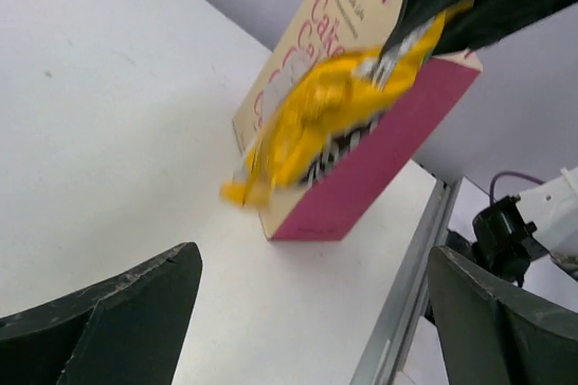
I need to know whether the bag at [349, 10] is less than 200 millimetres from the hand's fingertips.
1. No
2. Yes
1. No
